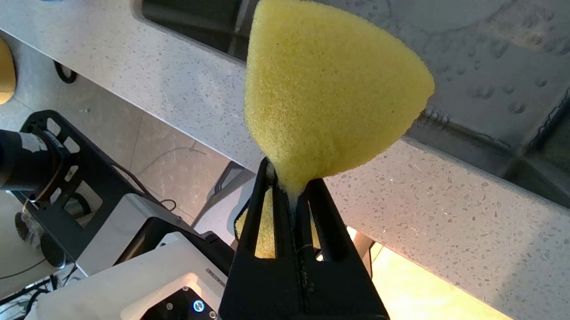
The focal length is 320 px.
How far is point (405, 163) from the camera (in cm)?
27.9
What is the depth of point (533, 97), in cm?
39.1
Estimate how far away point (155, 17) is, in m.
0.40
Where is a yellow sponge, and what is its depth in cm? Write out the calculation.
Location: (339, 86)
Edge pixels: (246, 122), (390, 34)
Apparent span = sqrt((390 - 246)^2 + (122 - 34)^2) = 169 px
Physical span: about 4.9 cm
Distance = focal length * physical span / apparent span = 320 * 4.9 / 169 = 9.3 cm
